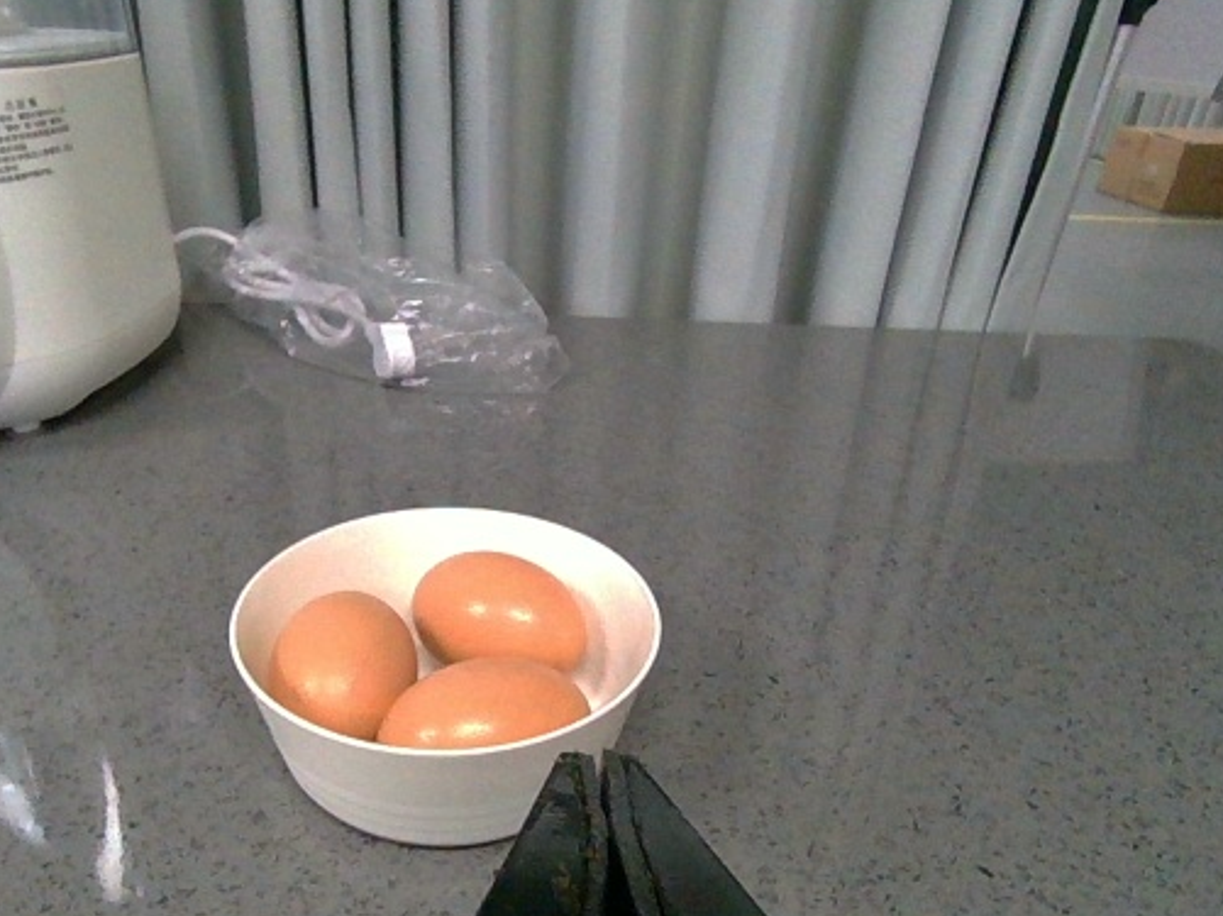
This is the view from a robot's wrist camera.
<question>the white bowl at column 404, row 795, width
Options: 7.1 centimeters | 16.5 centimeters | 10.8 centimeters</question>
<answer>10.8 centimeters</answer>
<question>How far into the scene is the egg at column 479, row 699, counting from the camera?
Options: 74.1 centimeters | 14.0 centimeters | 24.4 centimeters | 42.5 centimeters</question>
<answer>24.4 centimeters</answer>
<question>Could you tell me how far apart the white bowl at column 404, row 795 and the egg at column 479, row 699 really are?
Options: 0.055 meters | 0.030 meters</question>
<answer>0.030 meters</answer>
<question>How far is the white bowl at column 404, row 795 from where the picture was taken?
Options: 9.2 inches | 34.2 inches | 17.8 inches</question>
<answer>9.2 inches</answer>
